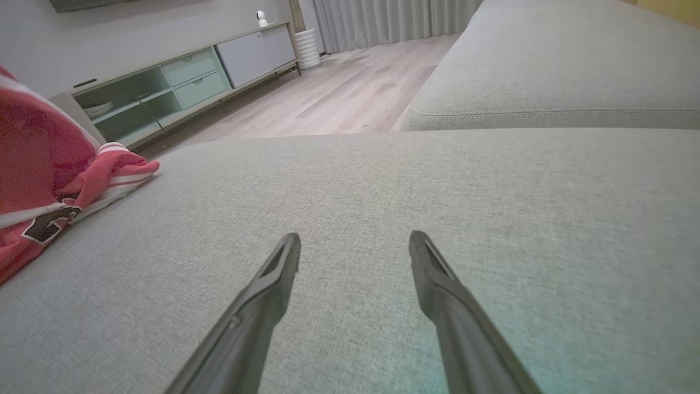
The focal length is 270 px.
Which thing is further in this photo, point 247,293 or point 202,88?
point 202,88

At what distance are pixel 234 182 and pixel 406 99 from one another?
4.784 ft

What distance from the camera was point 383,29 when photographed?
3.192m

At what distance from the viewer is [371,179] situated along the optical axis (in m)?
0.232

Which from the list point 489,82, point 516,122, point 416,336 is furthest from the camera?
point 489,82

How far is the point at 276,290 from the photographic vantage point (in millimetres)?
82

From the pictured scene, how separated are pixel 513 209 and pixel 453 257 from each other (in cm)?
5.5

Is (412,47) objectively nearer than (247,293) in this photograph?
No

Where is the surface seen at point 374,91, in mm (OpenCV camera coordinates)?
(159, -854, 1792)

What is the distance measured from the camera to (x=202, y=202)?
0.273 meters

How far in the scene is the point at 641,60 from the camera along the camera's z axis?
0.377m

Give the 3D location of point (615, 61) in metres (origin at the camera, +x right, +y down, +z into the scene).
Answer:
(0.402, -0.240, 0.386)

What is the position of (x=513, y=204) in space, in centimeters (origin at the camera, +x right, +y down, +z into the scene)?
(10.4, -0.9, 17.0)

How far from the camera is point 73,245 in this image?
0.278 meters

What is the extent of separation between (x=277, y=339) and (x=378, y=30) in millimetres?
3886

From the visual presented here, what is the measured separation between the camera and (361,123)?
1402 millimetres

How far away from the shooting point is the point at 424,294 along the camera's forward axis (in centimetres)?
8.3

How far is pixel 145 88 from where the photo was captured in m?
1.678

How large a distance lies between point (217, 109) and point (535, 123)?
2.610 metres

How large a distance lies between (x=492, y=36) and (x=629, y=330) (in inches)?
31.84

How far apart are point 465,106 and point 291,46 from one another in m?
2.783

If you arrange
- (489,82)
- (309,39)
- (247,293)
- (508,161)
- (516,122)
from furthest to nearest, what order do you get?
(309,39) > (489,82) > (516,122) > (508,161) > (247,293)
